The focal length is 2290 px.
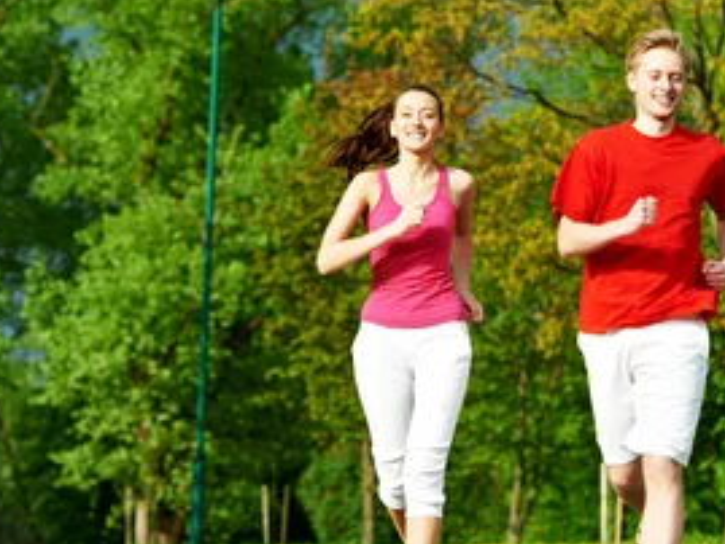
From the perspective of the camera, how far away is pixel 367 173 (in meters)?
9.42

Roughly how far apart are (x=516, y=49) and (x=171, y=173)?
855 inches

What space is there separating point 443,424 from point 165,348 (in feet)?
127

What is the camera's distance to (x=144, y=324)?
153 ft

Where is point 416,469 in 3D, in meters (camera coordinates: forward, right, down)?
(9.21, 0.22, 0.79)

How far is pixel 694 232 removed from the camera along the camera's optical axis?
8.88m

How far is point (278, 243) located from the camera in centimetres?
4593

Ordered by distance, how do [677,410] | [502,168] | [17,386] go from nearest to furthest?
[677,410]
[502,168]
[17,386]

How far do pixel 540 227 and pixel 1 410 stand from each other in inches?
1225

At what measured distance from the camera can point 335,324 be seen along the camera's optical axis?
145 feet

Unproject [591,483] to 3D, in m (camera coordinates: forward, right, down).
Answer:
(58.23, 5.83, 5.39)

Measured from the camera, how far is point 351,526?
55.9m

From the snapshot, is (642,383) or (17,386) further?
(17,386)

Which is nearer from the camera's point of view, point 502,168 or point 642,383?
point 642,383

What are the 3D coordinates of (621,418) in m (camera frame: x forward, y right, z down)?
(9.05, 1.02, 0.58)

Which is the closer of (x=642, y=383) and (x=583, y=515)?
(x=642, y=383)

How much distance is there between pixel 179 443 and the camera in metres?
47.0

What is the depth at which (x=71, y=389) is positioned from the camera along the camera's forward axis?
156 feet

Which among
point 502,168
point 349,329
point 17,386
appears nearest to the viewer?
point 502,168

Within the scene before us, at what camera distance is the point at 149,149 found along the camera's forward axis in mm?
50060

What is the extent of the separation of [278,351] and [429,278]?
39.2m

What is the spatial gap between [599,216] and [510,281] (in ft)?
68.2

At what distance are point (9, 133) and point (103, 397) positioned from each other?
9.12 m
